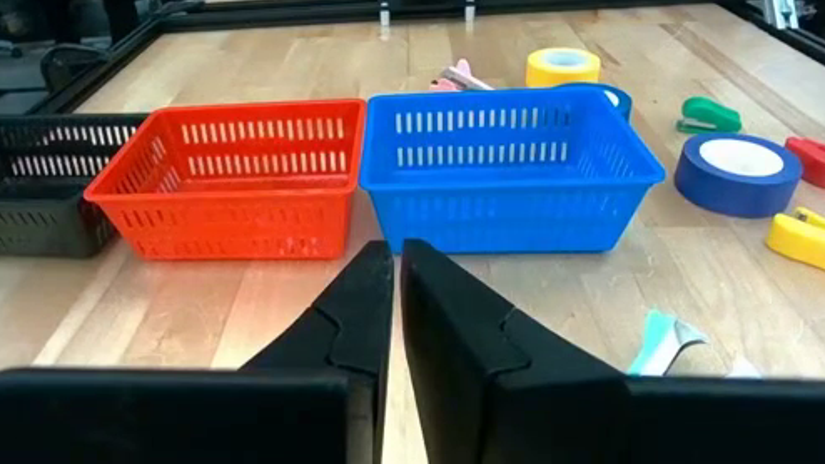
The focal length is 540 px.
Operator: How far in front of the end effector tip, along its axis, is the blue tape roll at (735, 172), in centimeters? Digits only.
Robot: 20.9
Operator: Please report the left/right offset of the black basket at (34, 164) from the gripper. Measure in centimeters.
Robot: 25.3 to the left
Operator: Lateral offset, tool tip to the blue basket at (540, 189), in centimeters?
Robot: 9.0 to the right
Operator: Along the approach vector, what's the offset from the TCP to the yellow tape roll at (558, 65), in centimeters? Digits only.
Robot: 34.9
